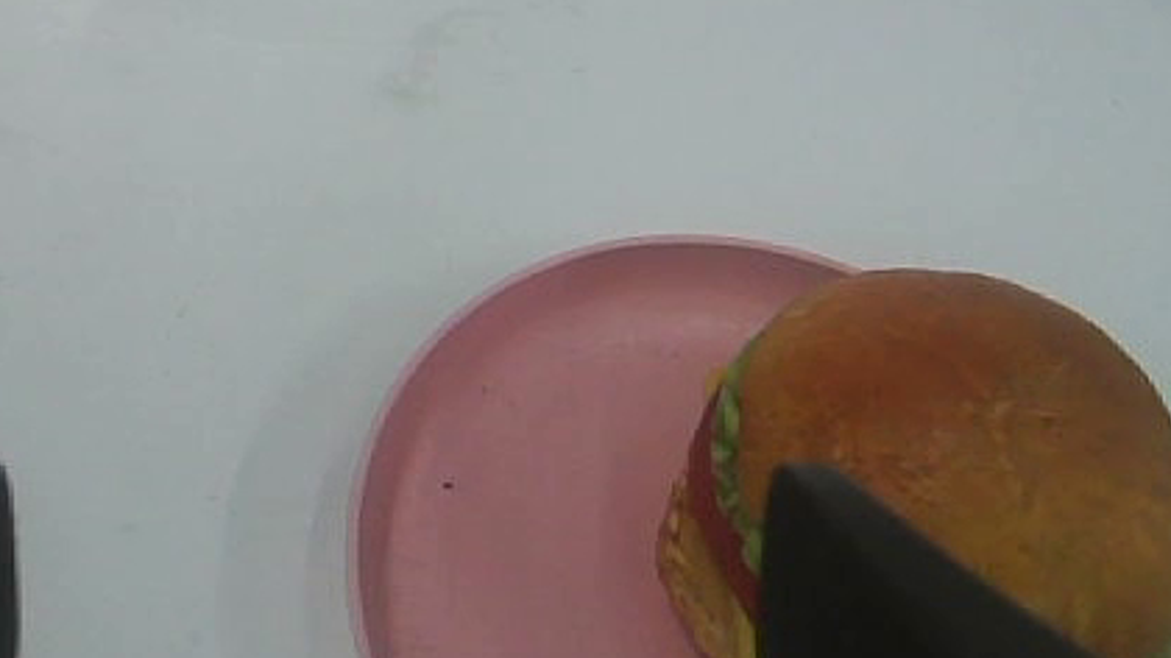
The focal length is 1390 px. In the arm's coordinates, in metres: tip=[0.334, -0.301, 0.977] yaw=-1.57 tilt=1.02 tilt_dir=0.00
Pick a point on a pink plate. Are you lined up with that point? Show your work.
Pink plate: at (517, 614)
Going straight down, the gripper lands: below the image
Gap right in the image ≈ 0.038 m
Gap up in the image ≈ 0.088 m
Image right, in the arm's axes = (cos(yaw), sin(yaw)) = (cos(-1.57), sin(-1.57)) = (0.001, -1.000)
Image up, in the arm's axes = (-sin(yaw), cos(yaw)) = (1.000, 0.001)
Move = gap right × image right + gap up × image up = 0.038 × (0.001, -1.000) + 0.088 × (1.000, 0.001) = (0.088, -0.038) m
Goal = tip + move = (0.334, -0.301) + (0.088, -0.038) = (0.422, -0.339) m
Length of the move = √(0.088² + (-0.038)²) = 0.096 m
Lined up (within 0.02 m)? 0.096 ≥ 0.02, so no
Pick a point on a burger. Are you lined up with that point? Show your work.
Burger: at (952, 433)
Going straight down, the gripper lands: below the image
Gap right in the image ≈ 0.125 m
Gap up in the image ≈ 0.095 m
Image right, in the arm's axes = (cos(yaw), sin(yaw)) = (cos(-1.57), sin(-1.57)) = (0.001, -1.000)
Image up, in the arm's axes = (-sin(yaw), cos(yaw)) = (1.000, 0.001)
Move = gap right × image right + gap up × image up = 0.125 × (0.001, -1.000) + 0.095 × (1.000, 0.001) = (0.095, -0.125) m
Goal = tip + move = (0.334, -0.301) + (0.095, -0.125) = (0.429, -0.426) m
Length of the move = √(0.095² + (-0.125)²) = 0.157 m
Lined up (within 0.02 m)? 0.157 ≥ 0.02, so no
